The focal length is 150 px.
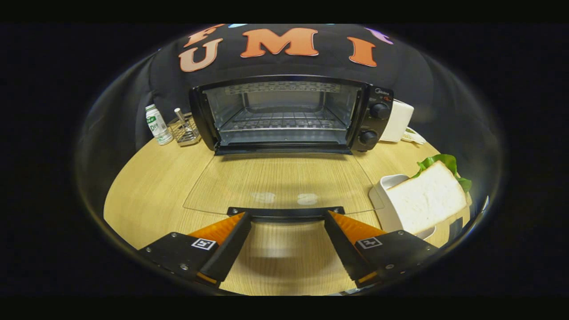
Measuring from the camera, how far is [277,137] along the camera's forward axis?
0.31 m

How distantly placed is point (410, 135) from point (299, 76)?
501 mm

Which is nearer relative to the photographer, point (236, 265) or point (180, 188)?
point (236, 265)

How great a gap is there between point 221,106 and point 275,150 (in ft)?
0.54

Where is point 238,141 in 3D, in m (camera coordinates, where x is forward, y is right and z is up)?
(0.303, -0.110, 0.063)

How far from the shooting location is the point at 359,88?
7.60 inches

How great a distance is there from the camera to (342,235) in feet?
0.32

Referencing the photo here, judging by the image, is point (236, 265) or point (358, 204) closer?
point (236, 265)

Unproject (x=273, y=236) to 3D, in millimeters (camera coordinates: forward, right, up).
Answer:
(176, -20, -111)

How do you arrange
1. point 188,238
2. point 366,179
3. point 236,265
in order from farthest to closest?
point 366,179, point 236,265, point 188,238

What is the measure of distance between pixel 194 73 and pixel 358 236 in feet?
2.96

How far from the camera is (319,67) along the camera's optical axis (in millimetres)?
503

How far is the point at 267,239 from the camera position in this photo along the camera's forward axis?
17.2 cm

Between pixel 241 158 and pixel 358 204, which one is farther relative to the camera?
pixel 241 158

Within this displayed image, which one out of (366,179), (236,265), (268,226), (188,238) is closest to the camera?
(188,238)

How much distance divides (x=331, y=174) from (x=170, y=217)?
32.0 cm

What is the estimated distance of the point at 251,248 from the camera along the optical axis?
160 mm

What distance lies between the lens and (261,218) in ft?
0.57

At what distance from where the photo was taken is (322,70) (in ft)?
1.70

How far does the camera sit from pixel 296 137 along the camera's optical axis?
308 mm

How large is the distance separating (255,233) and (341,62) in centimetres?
77.4

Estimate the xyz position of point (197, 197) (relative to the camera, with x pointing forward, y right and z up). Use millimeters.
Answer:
(221, -166, -66)

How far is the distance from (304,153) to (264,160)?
9.0 cm
